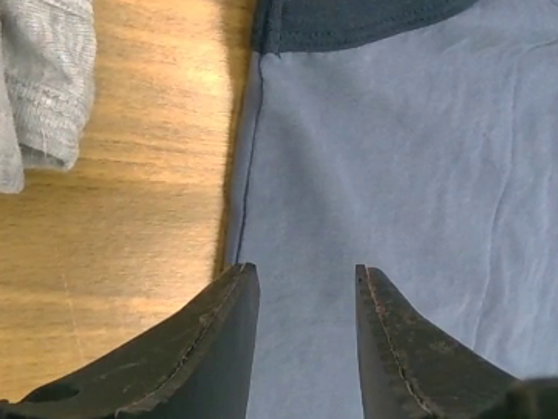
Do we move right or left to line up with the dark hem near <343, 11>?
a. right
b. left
a
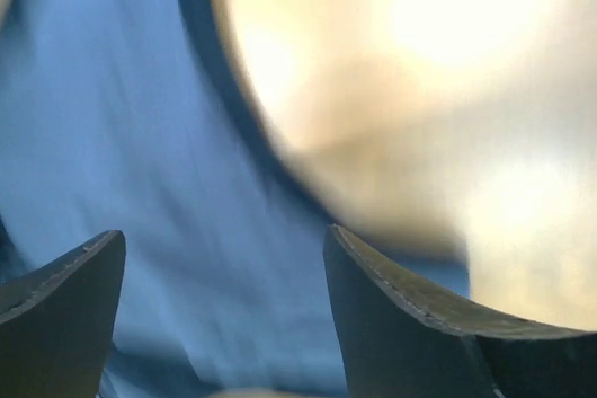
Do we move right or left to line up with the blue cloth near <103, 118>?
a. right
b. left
b
